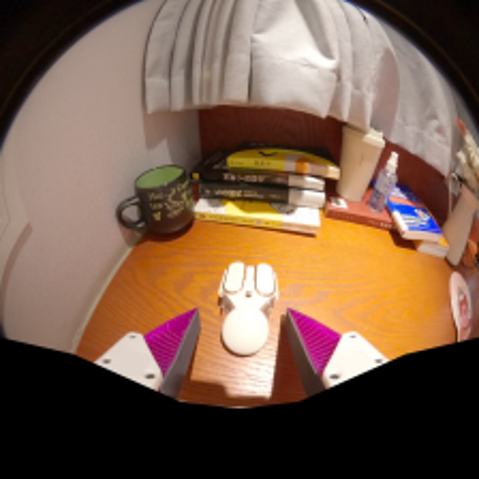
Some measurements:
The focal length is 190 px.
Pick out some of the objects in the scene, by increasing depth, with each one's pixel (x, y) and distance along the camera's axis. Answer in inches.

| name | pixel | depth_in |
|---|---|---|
| white computer mouse | [244, 330] | 6.3 |
| dark green mug | [163, 195] | 9.2 |
| white cup | [360, 155] | 10.3 |
| clear spray bottle | [385, 182] | 10.3 |
| book | [285, 217] | 11.4 |
| book | [291, 195] | 11.6 |
| book | [268, 159] | 12.1 |
| book | [336, 208] | 12.4 |
| book | [214, 167] | 12.8 |

